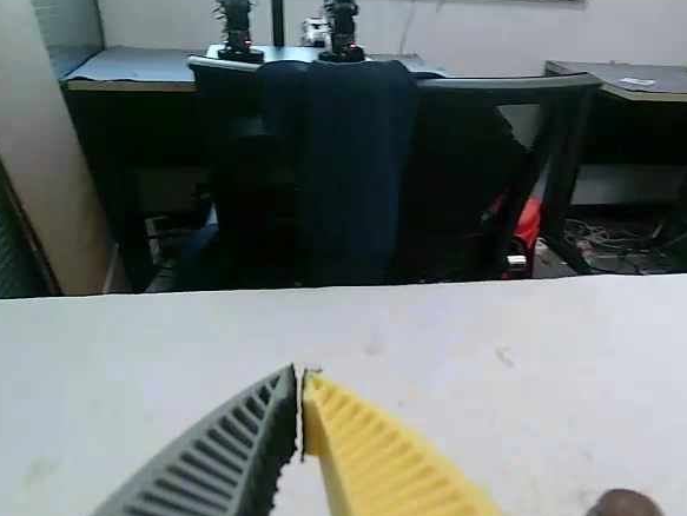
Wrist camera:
- What's the as-the-crow-flies distance from the spot at pixel (99,403) to the spot at pixel (370,12)? I need it in inches. Leave out the unit.
= 71.3
- How far off is the spot at pixel (550,411) from whoever took this picture? I need it in inches. Leave out the unit.
= 14.6
- Does the spot at pixel (88,343) lie farther from the camera than the spot at pixel (136,183)? (Y/N)
= N
